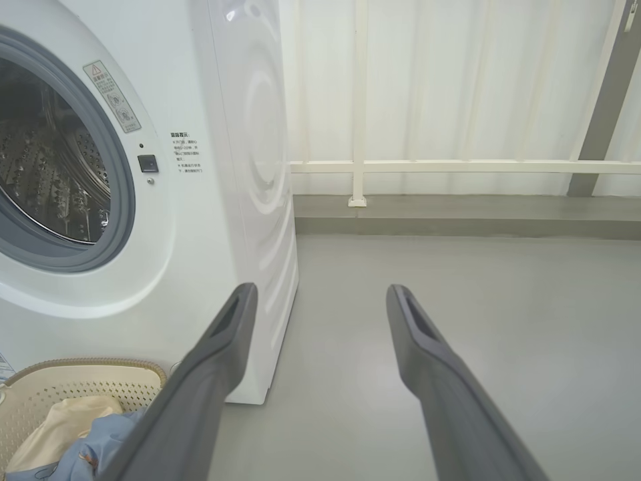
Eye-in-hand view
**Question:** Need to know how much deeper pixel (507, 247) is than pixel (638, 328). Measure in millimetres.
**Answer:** Roughly 369 mm farther from the camera.

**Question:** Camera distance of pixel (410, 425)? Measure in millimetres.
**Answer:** I'd estimate 568 mm.

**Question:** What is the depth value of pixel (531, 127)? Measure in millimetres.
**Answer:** Its depth is about 1162 mm.

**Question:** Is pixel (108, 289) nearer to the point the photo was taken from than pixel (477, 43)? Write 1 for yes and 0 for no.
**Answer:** 1

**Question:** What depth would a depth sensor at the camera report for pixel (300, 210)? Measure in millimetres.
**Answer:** Its depth is about 1315 mm.

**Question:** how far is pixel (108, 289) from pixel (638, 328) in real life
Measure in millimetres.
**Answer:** Just about 1150 mm.

